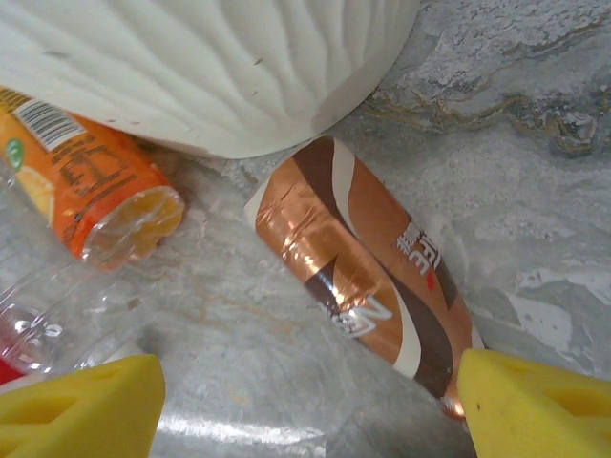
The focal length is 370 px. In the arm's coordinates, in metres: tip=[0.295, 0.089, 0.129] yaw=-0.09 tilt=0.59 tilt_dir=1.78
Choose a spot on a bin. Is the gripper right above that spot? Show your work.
Bin: at (221, 67)
Where the gripper would land: (340, 330)
Offset right in the image ≈ -0.026 m
Offset up in the image ≈ 0.086 m
Image right, in the arm's axes = (cos(yaw), sin(yaw)) = (cos(-0.09), sin(-0.09)) = (0.996, -0.090)
Image up, in the arm's axes = (-sin(yaw), cos(yaw)) = (0.090, 0.996)
Move = offset right × image right + offset up × image up = -0.026 × (0.996, -0.090) + 0.086 × (0.090, 0.996) = (-0.018, 0.088) m
Goal = tip + move = (0.295, 0.089) + (-0.018, 0.088) = (0.277, 0.177) m
Length of the move = √((-0.018)² + 0.088²) = 0.090 m
Lined up (within 0.02 m)? 0.090 ≥ 0.02, so no
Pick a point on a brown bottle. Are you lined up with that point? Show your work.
Brown bottle: at (368, 277)
Where the gripper would land: (340, 330)
Offset right in the image ≈ 0.013 m
Offset up in the image ≈ 0.022 m
Image right, in the arm's axes = (cos(yaw), sin(yaw)) = (cos(-0.09), sin(-0.09)) = (0.996, -0.090)
Image up, in the arm's axes = (-sin(yaw), cos(yaw)) = (0.090, 0.996)
Move = offset right × image right + offset up × image up = 0.013 × (0.996, -0.090) + 0.022 × (0.090, 0.996) = (0.015, 0.021) m
Goal = tip + move = (0.295, 0.089) + (0.015, 0.021) = (0.310, 0.110) m
Length of the move = √(0.015² + 0.021²) = 0.026 m
Lined up (within 0.02 m)? 0.026 ≥ 0.02, so no
